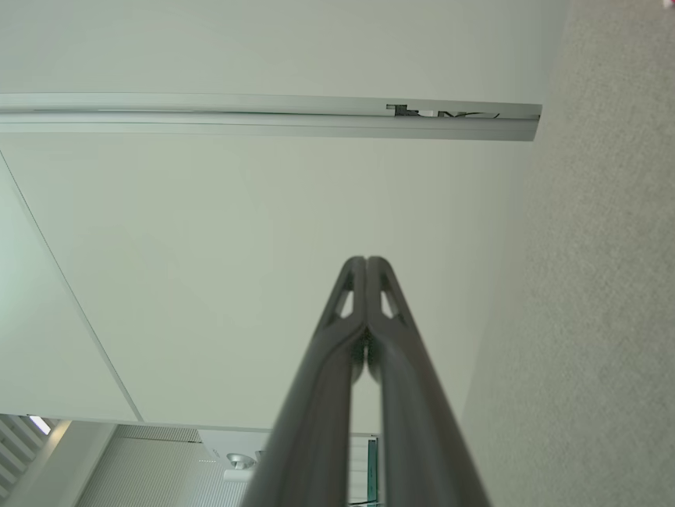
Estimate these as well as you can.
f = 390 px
Q1. Judge whether the spot at pixel (188, 360) lies more than 2000 mm away from the camera.
1: Yes
2: No
A1. 2

Q2. Check which of the spot at pixel (217, 13) and the spot at pixel (629, 316) is farther from the camera.
1: the spot at pixel (217, 13)
2: the spot at pixel (629, 316)
A2. 1

Q3. How far off is the spot at pixel (70, 224) from whoever took this picture?
1: 860 mm
2: 554 mm
A3. 1

Q4. Which is farther away in this picture, the spot at pixel (25, 58) or the spot at pixel (30, 399)?
1: the spot at pixel (30, 399)
2: the spot at pixel (25, 58)
A4. 1

Q5. Find out if the spot at pixel (620, 86) is farther than 93 mm from the camera
1: Yes
2: No
A5. 1

Q6. How far is it from the spot at pixel (30, 399) over to the spot at pixel (217, 13)?
1: 2144 mm
2: 1332 mm
A6. 2

Q7. Could you work out the distance between the spot at pixel (70, 224) and the spot at pixel (188, 360)?
1: 308 mm
2: 458 mm
A7. 2

Q8. If you stretched a string from the spot at pixel (629, 316) straight to the spot at pixel (25, 58), how long would it be?
1: 496 mm
2: 896 mm
3: 1620 mm
A8. 2

